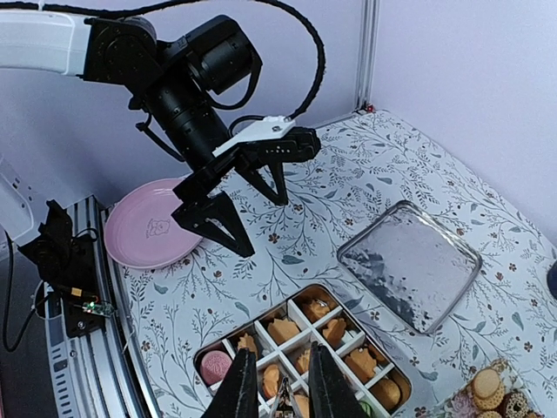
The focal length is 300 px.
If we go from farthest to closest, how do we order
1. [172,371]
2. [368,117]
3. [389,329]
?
1. [368,117]
2. [389,329]
3. [172,371]

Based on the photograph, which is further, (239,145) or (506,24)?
(506,24)

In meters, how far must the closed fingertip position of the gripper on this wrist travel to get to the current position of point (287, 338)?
0.26

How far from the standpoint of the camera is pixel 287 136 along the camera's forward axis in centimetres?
24.7

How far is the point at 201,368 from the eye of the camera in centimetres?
29.1

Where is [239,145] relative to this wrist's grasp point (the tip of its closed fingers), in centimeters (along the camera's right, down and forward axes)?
(-3.8, -10.9, 17.6)

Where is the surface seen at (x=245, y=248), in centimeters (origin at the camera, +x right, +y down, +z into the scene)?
(-3.3, 4.1, 29.3)

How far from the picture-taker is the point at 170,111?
0.876 feet

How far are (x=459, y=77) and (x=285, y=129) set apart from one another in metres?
0.49

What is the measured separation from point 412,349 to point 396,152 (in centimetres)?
41.7

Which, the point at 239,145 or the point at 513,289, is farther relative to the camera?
the point at 513,289

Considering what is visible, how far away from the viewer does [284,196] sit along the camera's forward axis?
364 millimetres

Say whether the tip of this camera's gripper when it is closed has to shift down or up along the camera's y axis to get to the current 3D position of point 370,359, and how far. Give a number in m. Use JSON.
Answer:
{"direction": "down", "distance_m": 0.127}

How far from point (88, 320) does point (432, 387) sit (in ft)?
1.58

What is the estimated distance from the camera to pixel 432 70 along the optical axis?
1.805 feet

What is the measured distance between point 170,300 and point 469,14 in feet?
2.38

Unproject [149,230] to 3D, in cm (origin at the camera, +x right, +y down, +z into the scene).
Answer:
(-22.6, 4.0, 48.1)

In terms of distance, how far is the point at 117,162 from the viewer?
55.5cm

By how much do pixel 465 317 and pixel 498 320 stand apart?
0.06 meters

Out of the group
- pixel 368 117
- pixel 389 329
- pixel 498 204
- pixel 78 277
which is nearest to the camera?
pixel 389 329

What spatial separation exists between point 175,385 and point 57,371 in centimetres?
19.7

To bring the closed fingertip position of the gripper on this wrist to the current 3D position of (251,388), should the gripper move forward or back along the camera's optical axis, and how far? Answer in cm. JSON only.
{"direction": "back", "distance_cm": 2.4}

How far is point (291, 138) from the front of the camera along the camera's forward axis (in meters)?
0.25

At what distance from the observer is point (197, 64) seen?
253 mm

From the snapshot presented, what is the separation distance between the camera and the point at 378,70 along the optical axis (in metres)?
0.70

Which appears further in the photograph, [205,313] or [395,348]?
[205,313]

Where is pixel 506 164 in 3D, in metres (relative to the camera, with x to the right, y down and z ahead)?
(0.464, -0.088, 0.481)
